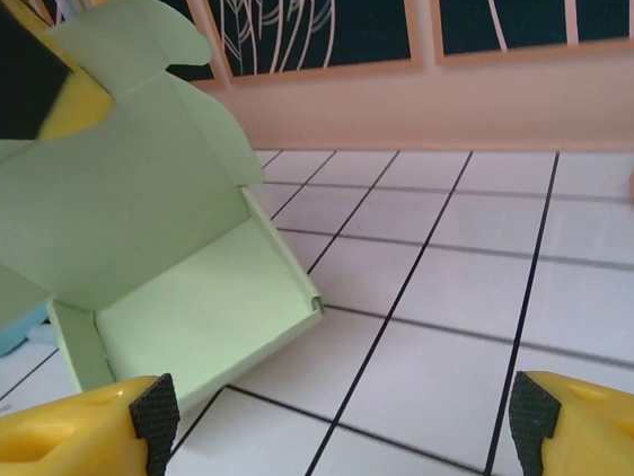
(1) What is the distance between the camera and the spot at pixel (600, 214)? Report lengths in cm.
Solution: around 40.4 cm
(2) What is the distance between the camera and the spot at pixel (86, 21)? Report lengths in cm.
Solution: around 21.6 cm
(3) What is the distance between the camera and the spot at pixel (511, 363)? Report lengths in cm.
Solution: around 30.3 cm
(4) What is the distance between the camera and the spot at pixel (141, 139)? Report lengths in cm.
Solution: around 27.1 cm
